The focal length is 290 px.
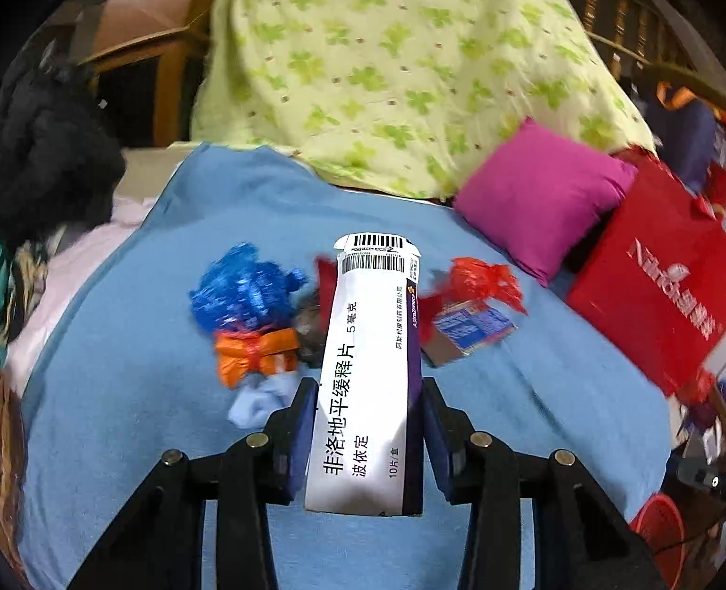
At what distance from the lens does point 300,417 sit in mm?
86

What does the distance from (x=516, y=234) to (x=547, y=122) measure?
418 mm

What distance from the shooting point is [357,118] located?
780 millimetres

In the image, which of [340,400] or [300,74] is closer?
[340,400]

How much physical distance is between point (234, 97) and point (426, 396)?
1.005 m

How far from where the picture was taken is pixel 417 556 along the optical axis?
127 mm

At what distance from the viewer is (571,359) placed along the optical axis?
316 mm

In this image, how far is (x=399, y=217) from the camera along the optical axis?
1.913ft

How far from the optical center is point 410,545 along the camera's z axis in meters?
0.133

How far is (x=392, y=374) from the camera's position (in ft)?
0.347

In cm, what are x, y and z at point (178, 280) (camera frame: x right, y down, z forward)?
(-21.5, -1.9, 29.0)

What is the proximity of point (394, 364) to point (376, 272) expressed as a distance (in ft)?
0.142

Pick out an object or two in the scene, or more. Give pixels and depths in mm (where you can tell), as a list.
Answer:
- green clover quilt [413, 81]: 762 mm
- pale blue scrap [262, 400]
- magenta pillow [541, 200]: 483 mm
- orange wrapper [255, 355]: 205 mm
- crumpled blue wrapper [243, 289]: 208 mm

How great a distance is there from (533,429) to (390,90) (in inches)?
38.10

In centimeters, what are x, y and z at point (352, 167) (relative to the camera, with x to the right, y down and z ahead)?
(-2.9, -35.6, 75.6)

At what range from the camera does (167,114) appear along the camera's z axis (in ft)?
1.878

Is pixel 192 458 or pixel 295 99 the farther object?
pixel 295 99

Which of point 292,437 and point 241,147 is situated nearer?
point 292,437
